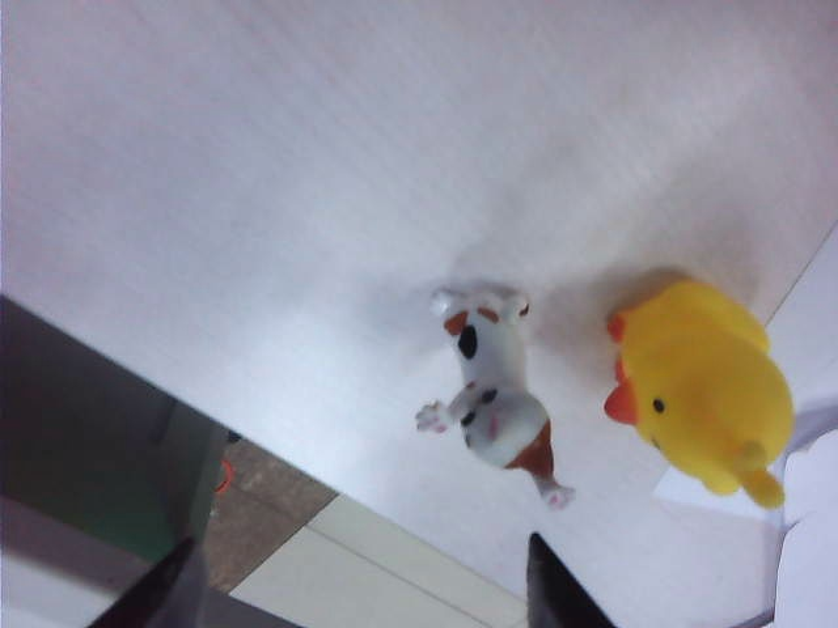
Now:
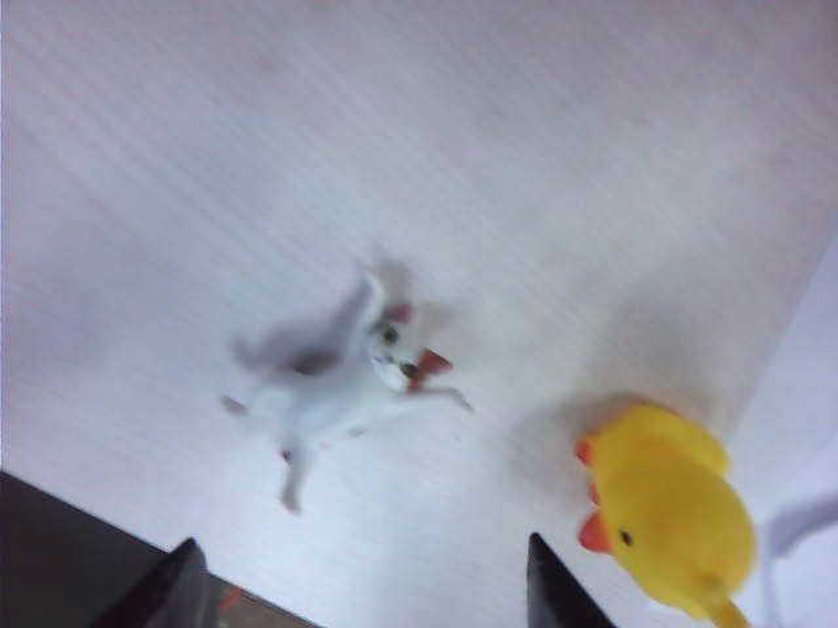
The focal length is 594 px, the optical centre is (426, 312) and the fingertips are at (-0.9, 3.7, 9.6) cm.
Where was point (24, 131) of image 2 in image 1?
out of view
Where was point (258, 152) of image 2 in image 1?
out of view
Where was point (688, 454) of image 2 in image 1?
[727, 330]
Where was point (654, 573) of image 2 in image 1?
[684, 438]
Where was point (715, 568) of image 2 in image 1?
[749, 437]
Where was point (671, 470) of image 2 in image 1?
[711, 342]
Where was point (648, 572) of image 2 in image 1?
[679, 437]
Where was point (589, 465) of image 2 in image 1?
[620, 339]
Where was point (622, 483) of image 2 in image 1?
[656, 356]
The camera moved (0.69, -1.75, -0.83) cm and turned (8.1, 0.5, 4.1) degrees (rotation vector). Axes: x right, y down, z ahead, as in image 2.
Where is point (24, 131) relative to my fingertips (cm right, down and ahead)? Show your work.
Same point in image 1: out of view, so can't triangulate
Depth by eye ≈ 13.8 cm
Right of the camera = (x - centre x) × depth / focal length = (24 - 426) × 13.8 / 594 = -9.3 cm
Down from the camera = (y - centre y) × depth / focal length = (131 - 312) × 13.8 / 594 = -4.2 cm
From the fingertips = (right, down, depth) - fingertips = (-9.3, -4.2, 13.8) - (-0.9, 3.7, 9.6) = (-8.4, -7.9, 4.2) cm
If I closed now, would that point be between the fingertips? no
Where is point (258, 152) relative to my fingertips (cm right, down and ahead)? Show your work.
Same point in image 1: out of view, so can't triangulate
Depth by eye ≈ 14.4 cm
Right of the camera = (x - centre x) × depth / focal length = (258 - 426) × 14.4 / 594 = -4.1 cm
Down from the camera = (y - centre y) × depth / focal length = (152 - 312) × 14.4 / 594 = -3.9 cm
From the fingertips = (right, down, depth) - fingertips = (-4.1, -3.9, 14.4) - (-0.9, 3.7, 9.6) = (-3.2, -7.6, 4.8) cm
If I closed now, would that point be between the fingertips? no
